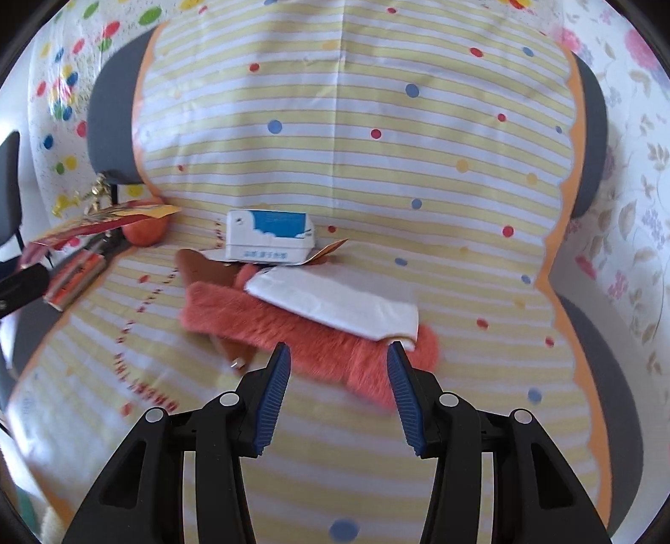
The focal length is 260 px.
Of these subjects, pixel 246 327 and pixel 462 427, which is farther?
pixel 246 327

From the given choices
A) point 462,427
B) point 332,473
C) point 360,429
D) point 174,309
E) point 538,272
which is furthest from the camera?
point 538,272

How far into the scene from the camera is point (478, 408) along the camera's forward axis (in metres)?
0.148

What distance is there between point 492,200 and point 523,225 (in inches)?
2.16

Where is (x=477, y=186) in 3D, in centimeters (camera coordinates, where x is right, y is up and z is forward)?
(15.4, 9.5, 24.3)

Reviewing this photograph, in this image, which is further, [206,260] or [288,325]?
[206,260]

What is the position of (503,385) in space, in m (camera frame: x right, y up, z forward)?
(0.134, -0.088, 0.161)

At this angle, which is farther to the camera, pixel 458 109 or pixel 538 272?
pixel 538 272

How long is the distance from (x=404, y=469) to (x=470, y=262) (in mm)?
243

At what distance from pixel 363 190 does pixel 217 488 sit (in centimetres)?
26.2

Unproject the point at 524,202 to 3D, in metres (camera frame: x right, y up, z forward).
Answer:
(0.218, 0.083, 0.236)

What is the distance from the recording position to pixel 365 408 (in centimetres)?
14.9

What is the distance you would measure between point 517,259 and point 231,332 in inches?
12.67

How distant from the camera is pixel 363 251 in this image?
0.961 feet

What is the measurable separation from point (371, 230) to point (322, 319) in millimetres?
150

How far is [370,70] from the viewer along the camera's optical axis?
193 millimetres

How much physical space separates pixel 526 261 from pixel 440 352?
194 millimetres

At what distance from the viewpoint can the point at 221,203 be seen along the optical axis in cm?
29.0

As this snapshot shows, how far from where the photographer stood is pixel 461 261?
0.286 meters

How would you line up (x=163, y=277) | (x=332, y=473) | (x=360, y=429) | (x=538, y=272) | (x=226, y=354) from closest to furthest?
1. (x=332, y=473)
2. (x=360, y=429)
3. (x=226, y=354)
4. (x=163, y=277)
5. (x=538, y=272)

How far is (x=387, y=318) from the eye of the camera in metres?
0.176

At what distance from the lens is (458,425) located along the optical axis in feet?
0.194

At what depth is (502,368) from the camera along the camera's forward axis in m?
0.175
